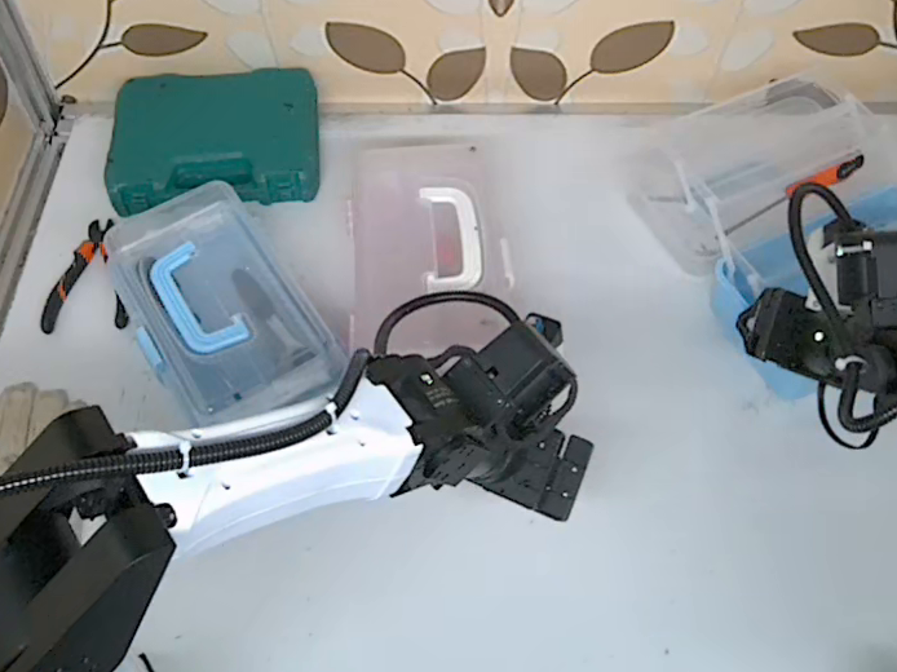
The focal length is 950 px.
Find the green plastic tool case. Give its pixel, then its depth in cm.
(252, 131), 117.7 cm
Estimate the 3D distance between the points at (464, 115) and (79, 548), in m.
0.840
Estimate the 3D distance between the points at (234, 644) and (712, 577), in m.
0.468
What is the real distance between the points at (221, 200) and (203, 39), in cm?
28.6
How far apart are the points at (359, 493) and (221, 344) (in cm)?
33.9
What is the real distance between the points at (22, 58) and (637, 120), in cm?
77.5
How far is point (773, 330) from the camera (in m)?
0.841
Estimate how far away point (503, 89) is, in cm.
124.3
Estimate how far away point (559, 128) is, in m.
1.224
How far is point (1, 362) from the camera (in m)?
1.016
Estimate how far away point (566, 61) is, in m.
1.209
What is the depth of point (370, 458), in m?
0.558
